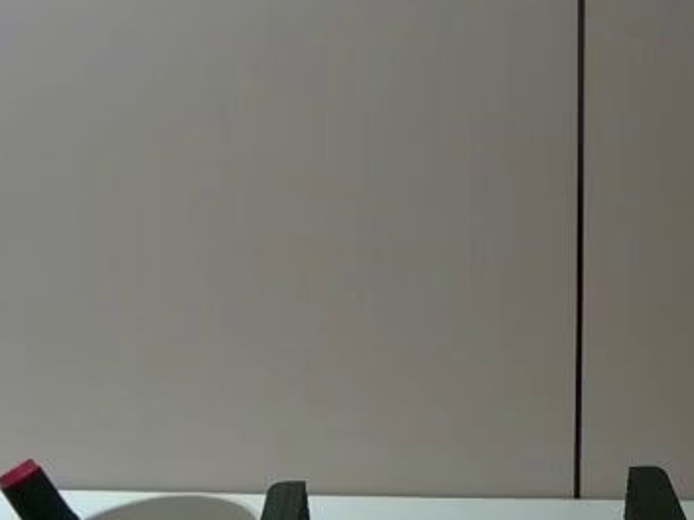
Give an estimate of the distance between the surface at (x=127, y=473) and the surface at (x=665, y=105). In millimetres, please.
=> 457 millimetres.
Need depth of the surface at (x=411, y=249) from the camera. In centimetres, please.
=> 50.9 centimetres.
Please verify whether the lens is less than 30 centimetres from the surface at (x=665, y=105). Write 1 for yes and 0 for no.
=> 0
